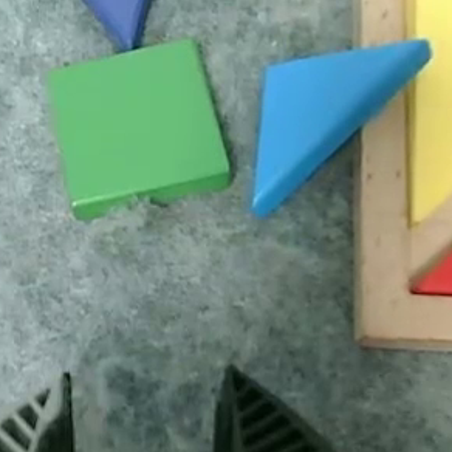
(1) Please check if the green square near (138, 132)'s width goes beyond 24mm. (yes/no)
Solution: Yes
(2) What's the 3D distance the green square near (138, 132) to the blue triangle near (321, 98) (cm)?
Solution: Around 3.9cm
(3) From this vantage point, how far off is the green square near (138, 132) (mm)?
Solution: Around 154mm
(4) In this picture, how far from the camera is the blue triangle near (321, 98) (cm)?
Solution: Around 14.7cm
